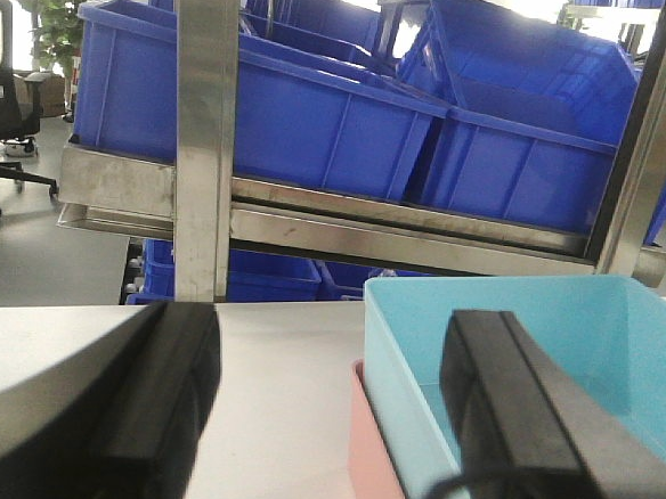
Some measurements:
farther of point (648, 474) and the steel rack at (406, 231)	The steel rack at (406, 231)
farther target (point (346, 92), point (133, 498))	Point (346, 92)
measured depth of point (202, 392)	103 mm
more distant: point (518, 356) or point (563, 473)	Point (518, 356)
point (314, 311) depth value	746 mm
true distance point (518, 356) to the steel rack at (406, 231)	691 mm
